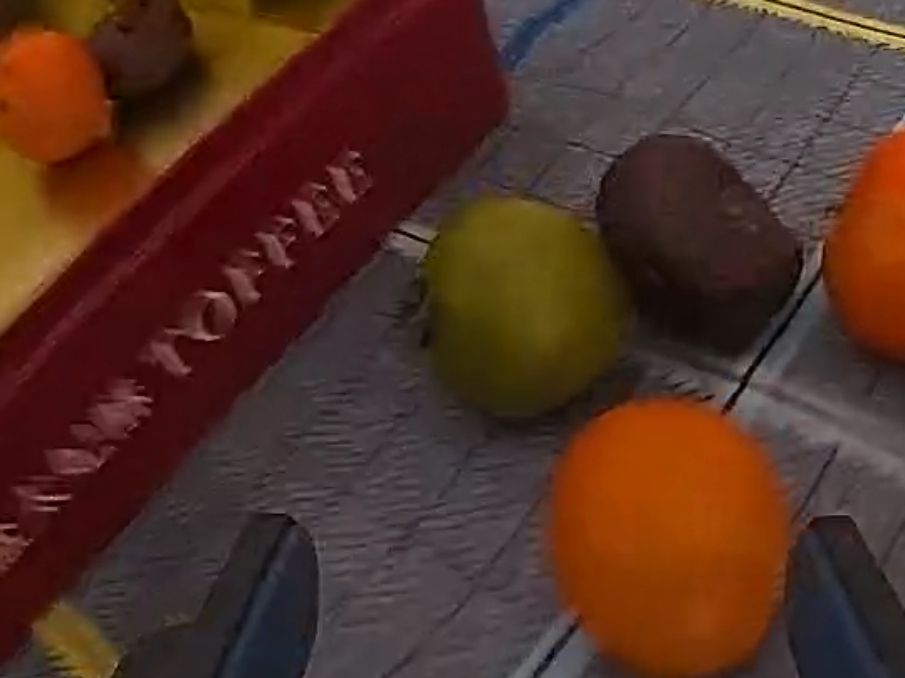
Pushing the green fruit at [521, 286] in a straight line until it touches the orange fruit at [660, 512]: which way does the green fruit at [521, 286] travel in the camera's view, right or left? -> Right
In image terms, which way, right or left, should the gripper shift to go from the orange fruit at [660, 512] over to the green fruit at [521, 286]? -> Left
